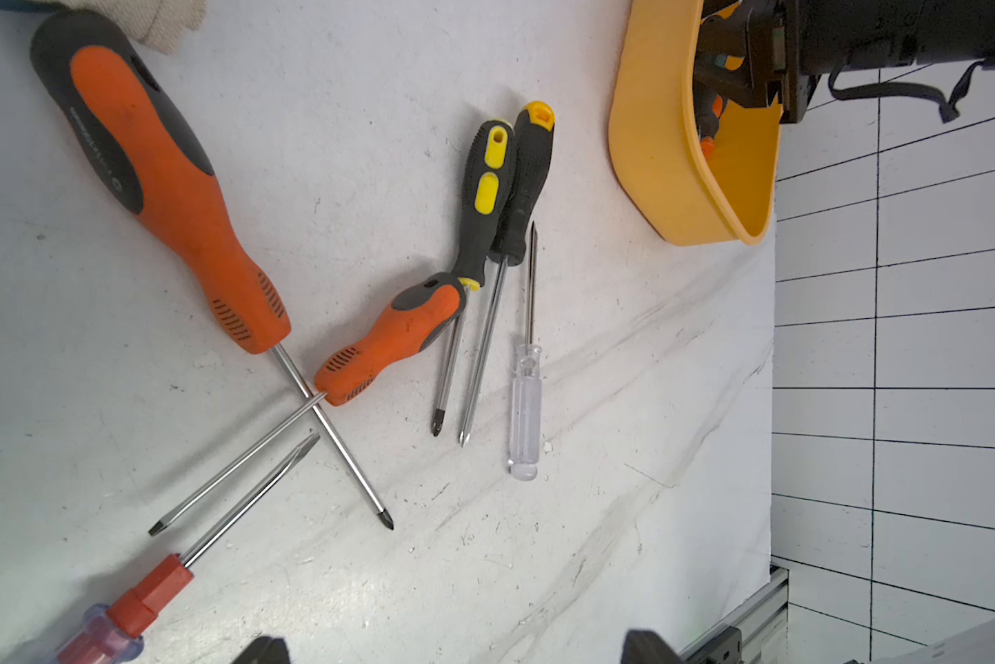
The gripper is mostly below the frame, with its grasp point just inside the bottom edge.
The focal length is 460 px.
Would you say the small orange screwdriver at (427,306) is less than 20 cm from the gripper's fingertips?
Answer:
Yep
